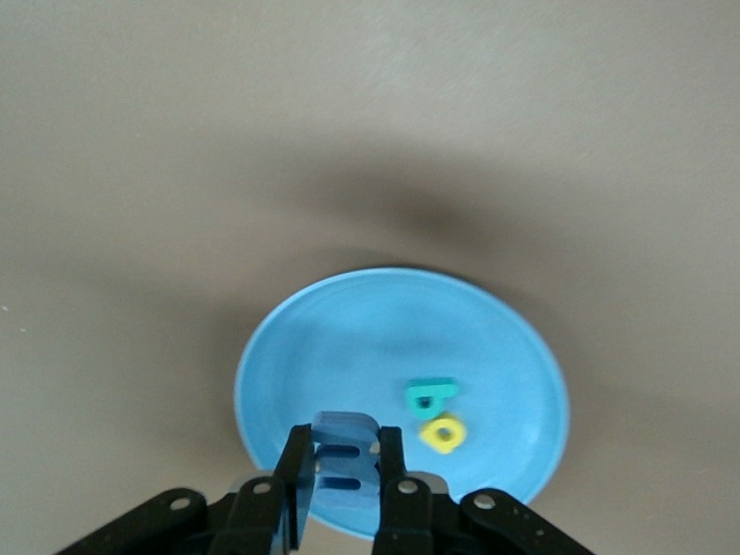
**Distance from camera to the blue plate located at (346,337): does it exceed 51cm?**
no

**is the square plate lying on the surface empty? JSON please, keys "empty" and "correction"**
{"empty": false, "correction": "the plate is round, not square"}

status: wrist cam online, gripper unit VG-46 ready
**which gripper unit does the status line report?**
VG-46

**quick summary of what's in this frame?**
A black two-fingered gripper with a translucent bluish piece between its fingers is over a round blue plate holding a small teal piece and a small yellow piece, on a plain greyish-beige surface.

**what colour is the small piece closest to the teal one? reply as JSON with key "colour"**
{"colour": "yellow"}

